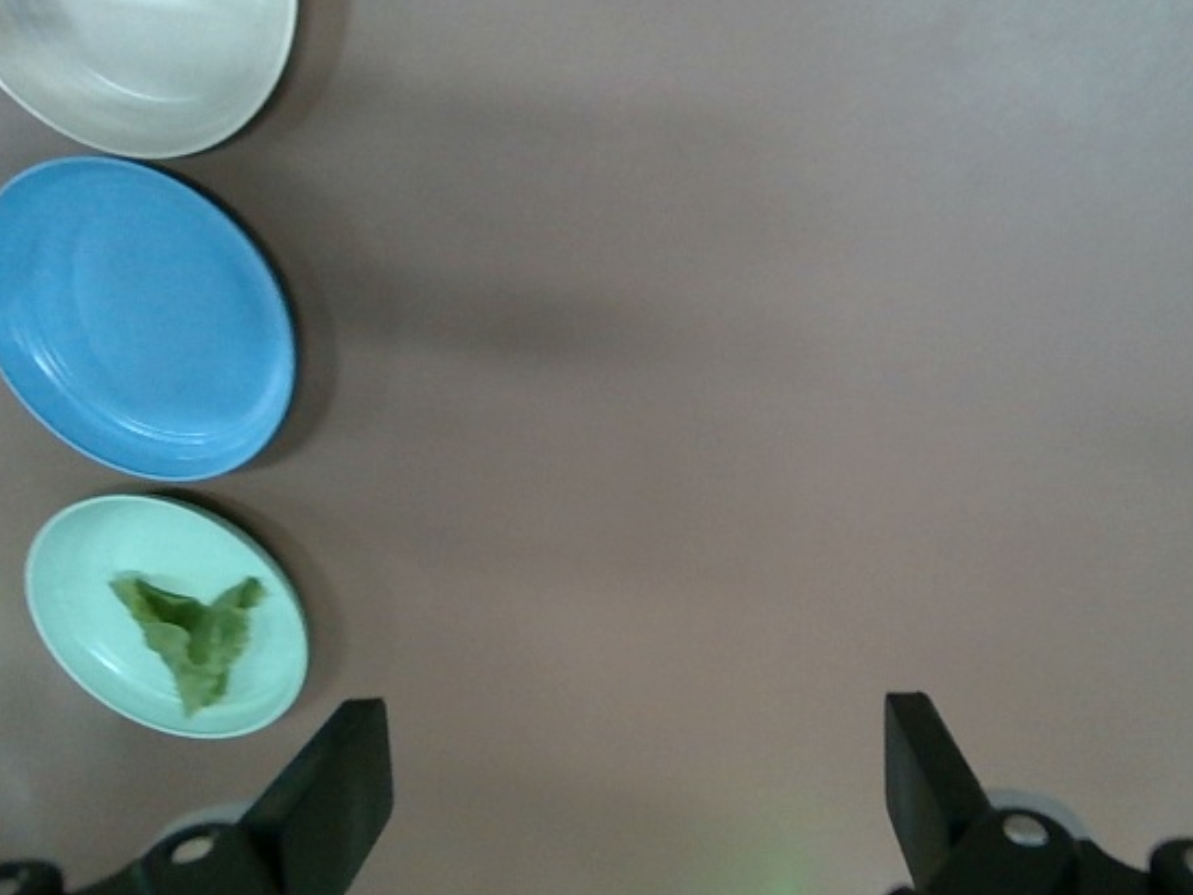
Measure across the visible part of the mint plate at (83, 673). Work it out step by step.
Actual size ≈ 20.0 cm
Edge pixels: (31, 546), (305, 683)
Size in the image = √((305 - 31)² + (683 - 546)²) = 306 px
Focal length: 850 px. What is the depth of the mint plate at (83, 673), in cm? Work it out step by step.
Depth = focal length · actual size / size in the image = 850 · 20.0 / 306 = 55.6 cm
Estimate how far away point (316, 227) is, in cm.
48.3
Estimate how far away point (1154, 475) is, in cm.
47.9
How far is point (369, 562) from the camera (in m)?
0.56
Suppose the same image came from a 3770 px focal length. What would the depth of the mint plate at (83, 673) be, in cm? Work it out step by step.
Depth = focal length · actual size / size in the image = 3770 · 20.0 / 306 = 246.4 cm
